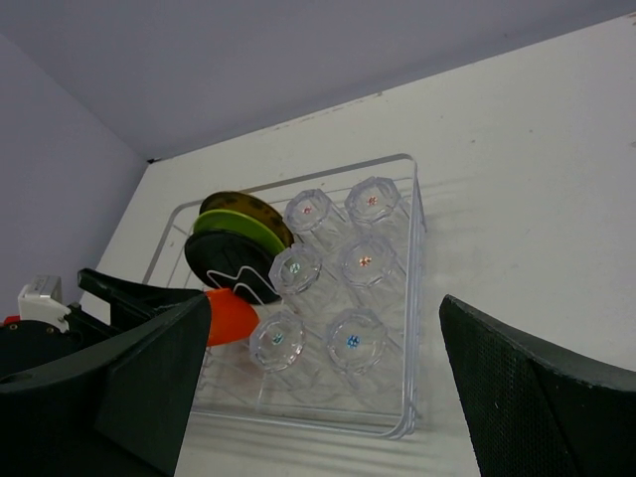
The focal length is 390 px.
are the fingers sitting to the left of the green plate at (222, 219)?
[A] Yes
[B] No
[B]
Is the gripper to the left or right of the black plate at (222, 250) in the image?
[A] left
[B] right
[B]
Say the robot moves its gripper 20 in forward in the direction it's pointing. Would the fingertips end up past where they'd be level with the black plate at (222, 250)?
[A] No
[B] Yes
[B]
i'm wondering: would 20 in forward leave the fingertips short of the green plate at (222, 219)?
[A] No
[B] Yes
[A]
